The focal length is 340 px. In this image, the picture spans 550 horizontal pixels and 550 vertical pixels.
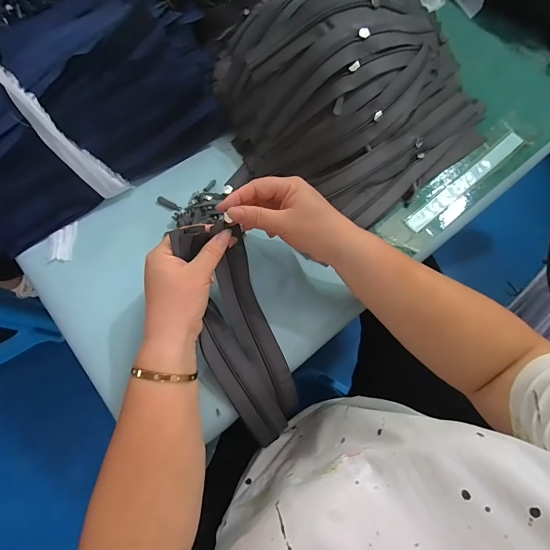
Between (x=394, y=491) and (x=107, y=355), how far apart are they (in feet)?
1.01

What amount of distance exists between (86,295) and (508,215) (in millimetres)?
1300

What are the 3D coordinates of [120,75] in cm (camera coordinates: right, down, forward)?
(-18.1, -23.3, 39.4)

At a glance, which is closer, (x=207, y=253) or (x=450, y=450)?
(x=450, y=450)

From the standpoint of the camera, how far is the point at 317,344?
1.272ft

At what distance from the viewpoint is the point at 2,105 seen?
1.172ft

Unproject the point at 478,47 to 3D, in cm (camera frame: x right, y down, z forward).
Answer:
(30.2, -33.8, 50.2)

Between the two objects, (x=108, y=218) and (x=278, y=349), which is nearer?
(x=278, y=349)

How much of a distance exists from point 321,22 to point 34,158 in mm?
348

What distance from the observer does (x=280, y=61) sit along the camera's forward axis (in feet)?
1.25

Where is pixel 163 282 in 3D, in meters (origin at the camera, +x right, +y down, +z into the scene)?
(-0.101, 0.007, 0.307)

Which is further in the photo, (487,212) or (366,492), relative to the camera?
(487,212)

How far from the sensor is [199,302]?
31.6 centimetres

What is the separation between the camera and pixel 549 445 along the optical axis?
24.2cm

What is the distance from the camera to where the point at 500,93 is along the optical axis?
1.576 feet

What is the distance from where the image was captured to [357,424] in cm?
32.6

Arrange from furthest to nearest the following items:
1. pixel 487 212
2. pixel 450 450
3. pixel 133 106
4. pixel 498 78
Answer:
pixel 487 212, pixel 498 78, pixel 133 106, pixel 450 450

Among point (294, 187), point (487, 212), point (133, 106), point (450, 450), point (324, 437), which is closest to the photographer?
point (450, 450)

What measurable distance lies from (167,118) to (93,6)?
19.2 centimetres

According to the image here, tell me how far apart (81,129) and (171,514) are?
1.329 feet

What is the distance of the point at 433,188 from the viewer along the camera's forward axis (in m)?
0.44

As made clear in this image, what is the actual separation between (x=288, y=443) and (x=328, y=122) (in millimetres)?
399

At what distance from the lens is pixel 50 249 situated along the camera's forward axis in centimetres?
39.9
